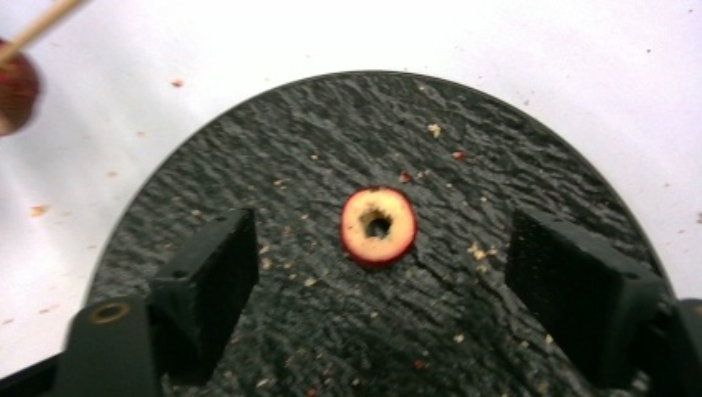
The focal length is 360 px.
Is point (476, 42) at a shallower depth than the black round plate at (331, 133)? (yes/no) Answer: no
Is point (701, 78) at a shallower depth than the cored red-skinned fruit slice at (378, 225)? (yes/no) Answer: no
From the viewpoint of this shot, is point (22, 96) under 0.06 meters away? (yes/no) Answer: no
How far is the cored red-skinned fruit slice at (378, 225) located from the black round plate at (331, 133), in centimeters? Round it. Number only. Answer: 5
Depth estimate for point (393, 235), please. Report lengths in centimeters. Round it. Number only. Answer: 13
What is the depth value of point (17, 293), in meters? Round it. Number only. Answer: 0.16
